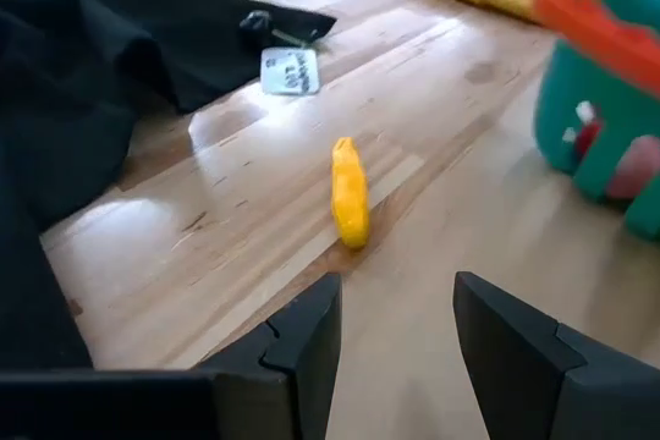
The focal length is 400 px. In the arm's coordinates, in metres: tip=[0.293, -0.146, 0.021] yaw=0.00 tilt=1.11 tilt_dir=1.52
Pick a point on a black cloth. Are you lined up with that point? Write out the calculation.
Black cloth: pixel (69, 53)
Where the gripper would land if it went straight down: (388, 351)
Gap right in the image ≈ -0.173 m
Gap up in the image ≈ 0.151 m
Image right, in the arm's axes = (cos(yaw), sin(yaw)) = (cos(0.00), sin(0.00)) = (1.000, 0.000)
Image up, in the arm's axes = (-sin(yaw), cos(yaw)) = (0.000, 1.000)
Move = gap right × image right + gap up × image up = -0.173 × (1.000, 0.000) + 0.151 × (0.000, 1.000) = (-0.173, 0.151) m
Target = tip + move = (0.293, -0.146) + (-0.173, 0.151) = (0.120, 0.005) m
Length of the move = √((-0.173)² + 0.151²) = 0.230 m
Lined up (within 0.02 m)? 0.230 ≥ 0.02, so no
